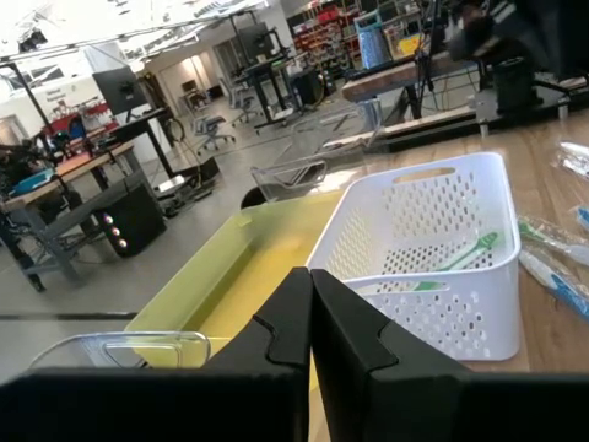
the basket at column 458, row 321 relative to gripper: right by 0.109 m; down by 0.093 m; forward by 0.127 m
